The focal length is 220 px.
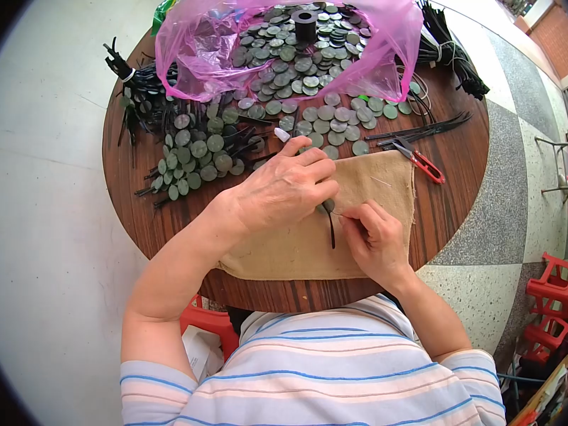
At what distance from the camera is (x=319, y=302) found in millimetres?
308

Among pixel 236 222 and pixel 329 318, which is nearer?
pixel 236 222

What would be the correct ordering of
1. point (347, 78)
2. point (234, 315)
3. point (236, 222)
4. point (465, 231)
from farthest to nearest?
point (465, 231) → point (234, 315) → point (347, 78) → point (236, 222)

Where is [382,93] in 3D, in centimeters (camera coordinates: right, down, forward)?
(13.4, -16.4, 24.6)

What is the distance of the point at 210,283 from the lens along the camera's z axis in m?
0.333

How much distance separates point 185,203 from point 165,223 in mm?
58

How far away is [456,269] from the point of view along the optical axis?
865 mm

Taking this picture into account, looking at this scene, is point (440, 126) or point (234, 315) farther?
point (234, 315)

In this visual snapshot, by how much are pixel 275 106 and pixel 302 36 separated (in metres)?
0.155

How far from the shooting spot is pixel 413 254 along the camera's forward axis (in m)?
0.287

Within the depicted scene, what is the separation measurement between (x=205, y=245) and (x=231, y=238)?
2.9cm

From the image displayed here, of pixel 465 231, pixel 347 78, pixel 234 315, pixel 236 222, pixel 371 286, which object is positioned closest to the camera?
pixel 236 222

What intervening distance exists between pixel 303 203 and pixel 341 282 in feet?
0.494

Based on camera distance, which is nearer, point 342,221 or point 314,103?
point 342,221

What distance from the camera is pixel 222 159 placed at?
0.298m

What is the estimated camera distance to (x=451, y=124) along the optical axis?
0.884ft

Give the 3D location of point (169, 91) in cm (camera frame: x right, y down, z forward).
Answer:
(-17.0, -17.6, 25.1)

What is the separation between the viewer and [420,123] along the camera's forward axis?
0.925ft

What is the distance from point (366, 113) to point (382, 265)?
0.730 ft

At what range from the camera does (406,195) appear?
0.284 meters

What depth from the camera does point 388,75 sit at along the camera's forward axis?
0.747 ft

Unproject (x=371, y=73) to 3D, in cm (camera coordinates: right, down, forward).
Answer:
(11.8, -19.3, 23.7)

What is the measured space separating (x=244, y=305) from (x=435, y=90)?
50.1 centimetres
